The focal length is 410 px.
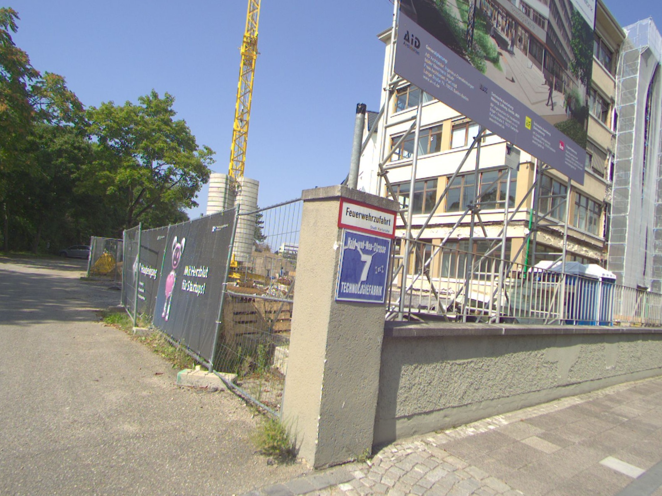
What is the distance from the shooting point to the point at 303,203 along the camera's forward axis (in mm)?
3225

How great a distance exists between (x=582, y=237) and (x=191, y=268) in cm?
2884

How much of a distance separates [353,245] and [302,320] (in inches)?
398

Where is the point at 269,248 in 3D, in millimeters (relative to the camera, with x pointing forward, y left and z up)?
(60619, 9021, -78)

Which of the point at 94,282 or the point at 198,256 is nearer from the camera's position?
the point at 198,256

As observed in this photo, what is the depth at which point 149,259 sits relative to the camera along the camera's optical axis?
8.86 metres

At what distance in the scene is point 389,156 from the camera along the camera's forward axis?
188 inches

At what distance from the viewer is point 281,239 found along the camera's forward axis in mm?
3834

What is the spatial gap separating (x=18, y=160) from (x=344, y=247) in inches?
1103

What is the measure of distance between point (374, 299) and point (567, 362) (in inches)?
158

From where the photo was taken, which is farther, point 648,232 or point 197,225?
point 648,232

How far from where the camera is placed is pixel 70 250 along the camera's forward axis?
4821cm

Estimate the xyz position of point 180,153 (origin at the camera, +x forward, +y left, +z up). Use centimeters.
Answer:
(2800, 1005, 609)

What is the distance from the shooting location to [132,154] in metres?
26.2

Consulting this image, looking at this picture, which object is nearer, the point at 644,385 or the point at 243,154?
the point at 644,385

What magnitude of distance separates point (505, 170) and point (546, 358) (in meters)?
2.52

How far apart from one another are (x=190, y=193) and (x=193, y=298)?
939 inches

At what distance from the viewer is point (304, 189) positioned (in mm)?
3214

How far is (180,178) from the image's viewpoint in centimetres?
2763

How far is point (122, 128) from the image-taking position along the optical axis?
89.9ft

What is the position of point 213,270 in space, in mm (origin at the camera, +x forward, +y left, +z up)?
(5125, 1447, -277)

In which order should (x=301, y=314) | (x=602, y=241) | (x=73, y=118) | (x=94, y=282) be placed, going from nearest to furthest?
(x=301, y=314) → (x=94, y=282) → (x=73, y=118) → (x=602, y=241)

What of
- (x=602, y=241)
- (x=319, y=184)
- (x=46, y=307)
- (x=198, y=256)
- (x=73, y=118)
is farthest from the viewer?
(x=602, y=241)
